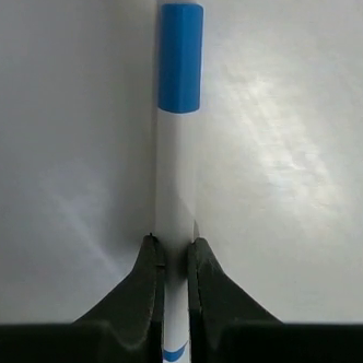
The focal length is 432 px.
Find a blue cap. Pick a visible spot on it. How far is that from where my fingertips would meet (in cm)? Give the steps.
Where the fingertips would meet: at (178, 246), depth ≈ 14.9 cm
Blue cap: at (182, 58), depth ≈ 11.5 cm
Forward = object depth − fingertip depth = 11.5 − 14.9 = -3.4 cm
Right of the fingertips ≈ 0.2 cm
Down from the fingertips ≈ -5.5 cm
Total distance = √(forward² + right² + down²) = √((-3.4)² + 0.2² + (-5.5)²) = 6.5 cm
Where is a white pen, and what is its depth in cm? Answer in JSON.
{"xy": [176, 167], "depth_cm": 13.0}
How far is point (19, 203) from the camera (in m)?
0.141
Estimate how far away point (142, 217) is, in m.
0.146
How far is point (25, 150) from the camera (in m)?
0.135
